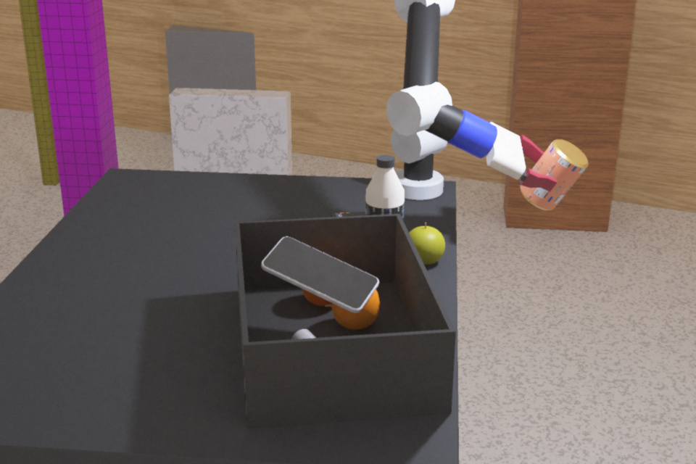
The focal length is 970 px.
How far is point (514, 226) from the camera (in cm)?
382.7
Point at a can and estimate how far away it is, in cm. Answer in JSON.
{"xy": [558, 168], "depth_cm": 167.1}
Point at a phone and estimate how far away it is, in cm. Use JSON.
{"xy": [320, 274], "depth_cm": 138.9}
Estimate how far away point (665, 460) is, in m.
2.468
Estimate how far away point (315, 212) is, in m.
1.852
